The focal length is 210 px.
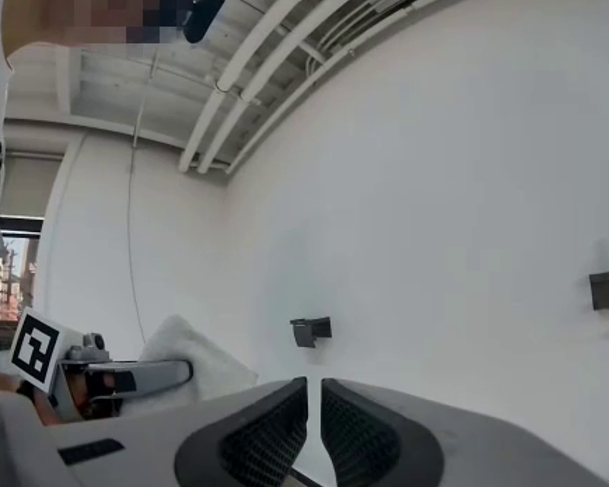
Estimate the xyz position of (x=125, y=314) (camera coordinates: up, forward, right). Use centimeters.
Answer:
(-52.3, 135.3, -144.7)

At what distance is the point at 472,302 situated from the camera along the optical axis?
559mm

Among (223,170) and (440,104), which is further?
(223,170)

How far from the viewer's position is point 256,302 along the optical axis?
1.52 metres

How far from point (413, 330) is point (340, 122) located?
45.39 inches

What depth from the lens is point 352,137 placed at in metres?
1.08

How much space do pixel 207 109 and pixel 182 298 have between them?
1568 millimetres

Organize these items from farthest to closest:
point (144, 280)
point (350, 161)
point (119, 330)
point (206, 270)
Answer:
point (206, 270)
point (144, 280)
point (119, 330)
point (350, 161)

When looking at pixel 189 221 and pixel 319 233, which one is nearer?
pixel 319 233

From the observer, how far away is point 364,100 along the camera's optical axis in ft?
3.45

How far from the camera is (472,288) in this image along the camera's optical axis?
0.57 m

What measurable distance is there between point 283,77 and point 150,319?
7.818 ft

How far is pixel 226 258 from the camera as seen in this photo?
6.737 feet

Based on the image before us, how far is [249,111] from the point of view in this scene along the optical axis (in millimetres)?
2010

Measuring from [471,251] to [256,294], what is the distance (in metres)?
1.36

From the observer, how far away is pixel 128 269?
4.856ft

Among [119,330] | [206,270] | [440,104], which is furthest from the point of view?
[206,270]

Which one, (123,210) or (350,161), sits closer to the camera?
(350,161)

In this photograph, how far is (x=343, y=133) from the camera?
113.1 centimetres

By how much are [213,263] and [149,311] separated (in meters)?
0.73

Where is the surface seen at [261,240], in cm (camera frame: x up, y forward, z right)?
(2.9, 159.5, -32.9)

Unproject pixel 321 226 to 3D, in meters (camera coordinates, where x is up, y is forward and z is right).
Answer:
(0.096, 1.147, 0.091)

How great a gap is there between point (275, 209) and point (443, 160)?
3.572ft
